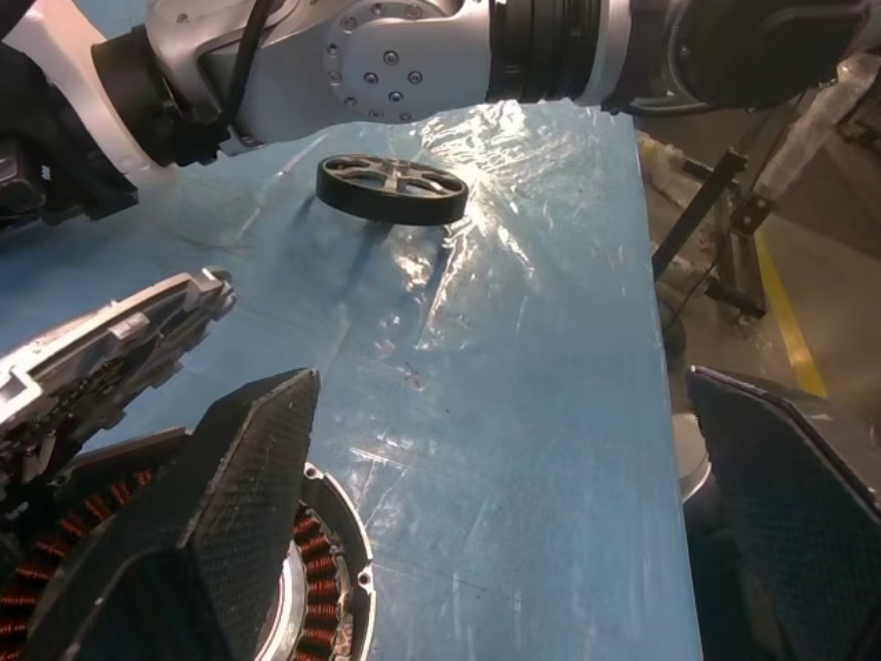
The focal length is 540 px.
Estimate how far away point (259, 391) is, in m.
0.083
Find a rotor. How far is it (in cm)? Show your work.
Location: (393, 187)
Opposite edges: (316, 181), (467, 200)
Size in pixels = sqrt((467 - 316)^2 + (200 - 181)^2) = 152 px
Physical size: about 7.6 cm
Distance from the camera = focal length * physical size / size in pixels = 540 * 7.6 / 152 = 27.0 cm
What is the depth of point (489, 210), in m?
0.344
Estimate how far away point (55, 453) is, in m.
0.120
